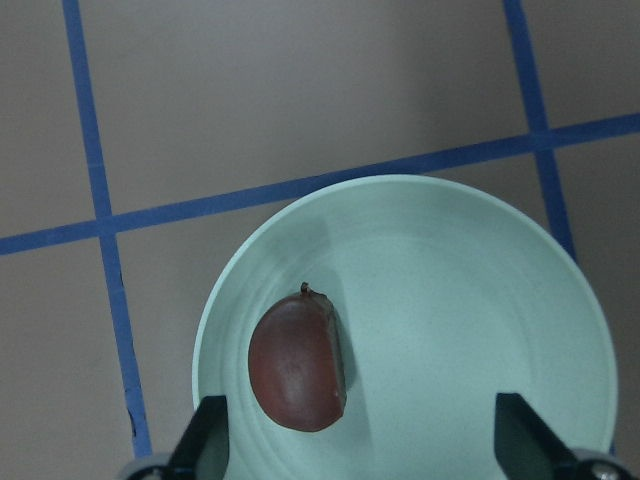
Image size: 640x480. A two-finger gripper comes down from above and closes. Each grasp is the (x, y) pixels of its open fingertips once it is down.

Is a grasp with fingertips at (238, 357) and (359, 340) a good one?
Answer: Yes

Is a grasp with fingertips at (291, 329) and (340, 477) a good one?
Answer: No

